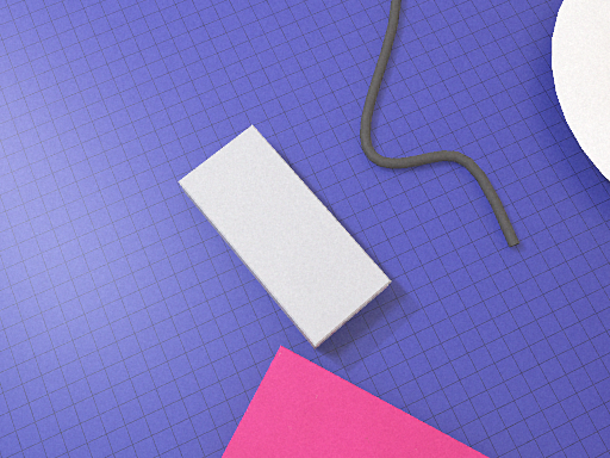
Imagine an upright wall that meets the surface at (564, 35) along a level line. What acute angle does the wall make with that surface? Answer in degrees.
77 deg
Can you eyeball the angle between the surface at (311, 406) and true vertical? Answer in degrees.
90 deg
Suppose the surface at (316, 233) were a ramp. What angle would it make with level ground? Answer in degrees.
0 deg
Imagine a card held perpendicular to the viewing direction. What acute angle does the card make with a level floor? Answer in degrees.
15 deg
